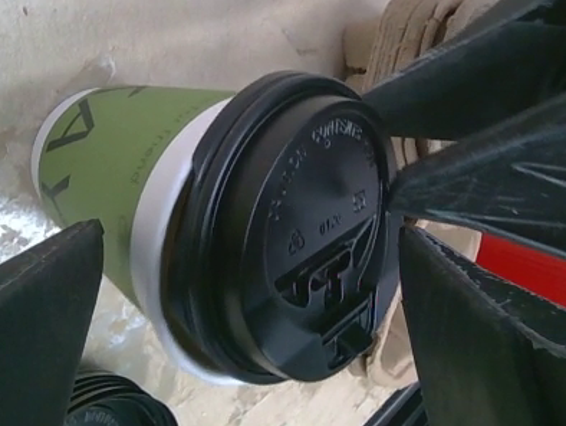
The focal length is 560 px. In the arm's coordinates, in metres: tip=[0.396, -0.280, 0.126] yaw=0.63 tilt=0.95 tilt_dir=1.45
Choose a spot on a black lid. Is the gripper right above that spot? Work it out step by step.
Black lid: pixel (285, 264)
Going straight down, the gripper lands at: (248, 232)
Gap right in the picture: about -0.001 m
Gap up in the picture: about -0.004 m
Picture right, in the arm's axes = (cos(yaw), sin(yaw)) = (cos(0.63), sin(0.63)) = (0.808, 0.589)
Picture up, in the arm's axes = (-sin(yaw), cos(yaw)) = (-0.589, 0.808)
Move = gap right * picture right + gap up * picture up = -0.001 * (0.808, 0.589) + (-0.004) * (-0.589, 0.808) = (0.002, -0.004) m
Target = tip + move = (0.396, -0.280) + (0.002, -0.004) = (0.398, -0.284) m
Distance to move = sqrt(0.002^2 + (-0.004)^2) = 0.004 m
Lined up (within 0.02 m)? 0.004 < 0.02, so yes
